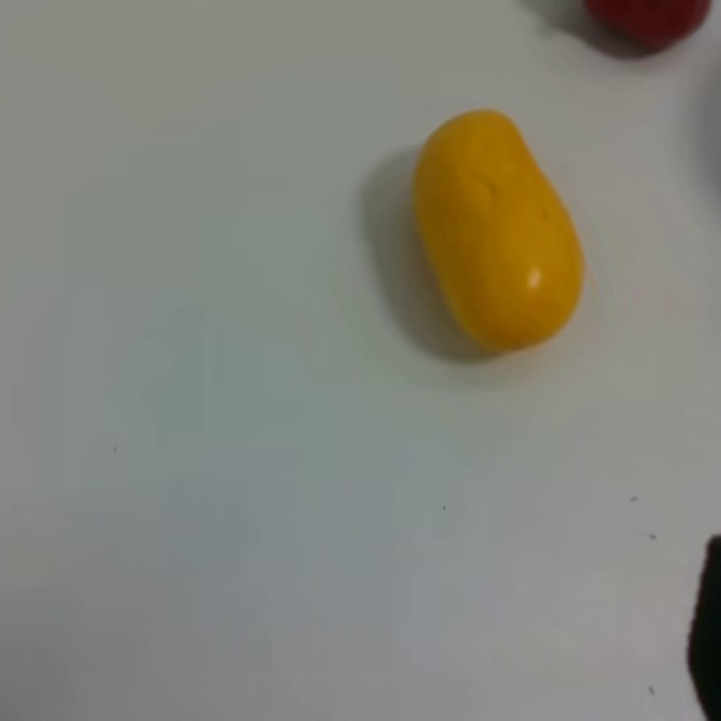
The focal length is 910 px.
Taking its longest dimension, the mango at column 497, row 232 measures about 10.2 cm.
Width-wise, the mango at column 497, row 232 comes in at 5.8 cm.
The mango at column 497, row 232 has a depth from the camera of 35.9 cm.
